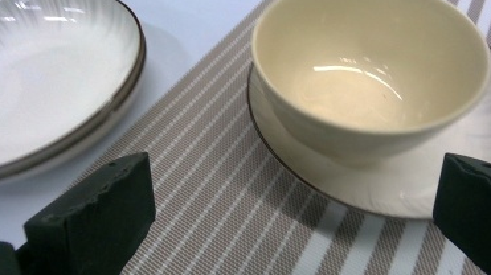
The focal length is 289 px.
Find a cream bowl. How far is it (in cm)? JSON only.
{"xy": [371, 65], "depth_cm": 21.2}
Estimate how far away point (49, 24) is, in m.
0.250
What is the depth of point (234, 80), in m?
0.238
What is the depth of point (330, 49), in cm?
21.0
